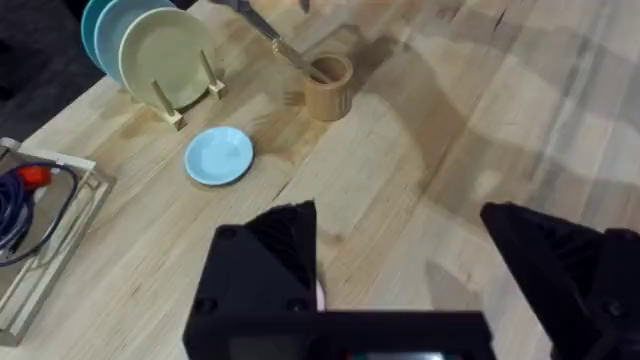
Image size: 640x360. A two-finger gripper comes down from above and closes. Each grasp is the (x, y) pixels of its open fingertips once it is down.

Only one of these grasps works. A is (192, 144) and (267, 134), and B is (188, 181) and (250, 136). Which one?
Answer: B

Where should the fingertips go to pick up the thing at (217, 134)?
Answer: [[184, 174], [255, 141]]

